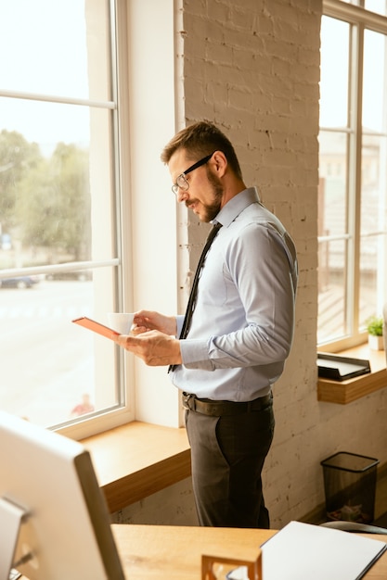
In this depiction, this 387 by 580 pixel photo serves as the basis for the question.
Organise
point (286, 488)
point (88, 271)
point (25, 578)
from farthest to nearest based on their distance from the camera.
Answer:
point (286, 488) > point (88, 271) > point (25, 578)

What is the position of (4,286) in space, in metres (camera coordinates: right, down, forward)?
(-0.62, -0.01, 2.37)

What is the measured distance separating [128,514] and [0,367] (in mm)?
704

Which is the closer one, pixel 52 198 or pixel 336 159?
pixel 52 198

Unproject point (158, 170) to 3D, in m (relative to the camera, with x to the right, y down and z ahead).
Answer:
(-0.13, -0.45, 2.71)

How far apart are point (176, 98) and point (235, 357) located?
109 centimetres

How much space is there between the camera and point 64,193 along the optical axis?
2.56 meters

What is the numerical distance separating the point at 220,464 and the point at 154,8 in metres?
1.65

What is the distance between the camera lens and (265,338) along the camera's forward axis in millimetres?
1994

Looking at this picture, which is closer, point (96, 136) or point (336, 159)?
point (96, 136)

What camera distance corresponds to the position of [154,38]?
265 cm

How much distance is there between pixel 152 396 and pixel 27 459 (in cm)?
185

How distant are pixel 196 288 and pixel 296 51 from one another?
1483 millimetres

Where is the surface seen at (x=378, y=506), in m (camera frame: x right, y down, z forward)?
(0.98, 1.15, 3.80)

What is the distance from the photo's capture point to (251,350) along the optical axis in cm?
201

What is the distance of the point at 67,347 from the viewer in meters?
2.62

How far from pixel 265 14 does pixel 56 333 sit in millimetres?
1594

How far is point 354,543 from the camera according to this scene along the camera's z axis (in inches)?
60.3

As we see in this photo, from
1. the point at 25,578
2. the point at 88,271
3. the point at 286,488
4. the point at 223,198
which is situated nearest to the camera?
the point at 25,578

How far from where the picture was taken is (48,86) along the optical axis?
2479 millimetres

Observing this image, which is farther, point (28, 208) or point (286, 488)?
point (286, 488)

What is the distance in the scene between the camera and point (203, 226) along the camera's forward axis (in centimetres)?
274

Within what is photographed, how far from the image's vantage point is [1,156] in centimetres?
233
